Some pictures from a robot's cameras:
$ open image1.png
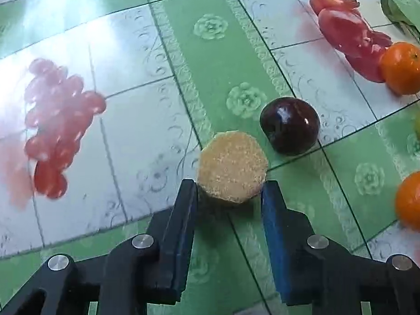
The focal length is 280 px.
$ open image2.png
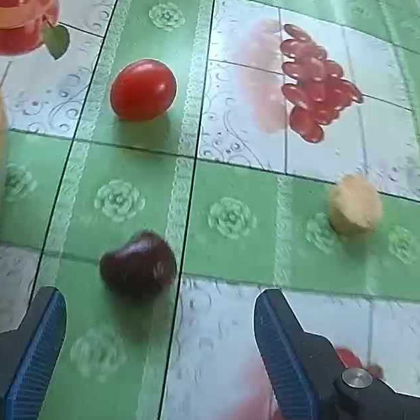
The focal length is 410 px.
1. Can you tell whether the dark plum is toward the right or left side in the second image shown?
left
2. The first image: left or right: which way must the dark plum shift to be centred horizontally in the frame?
left
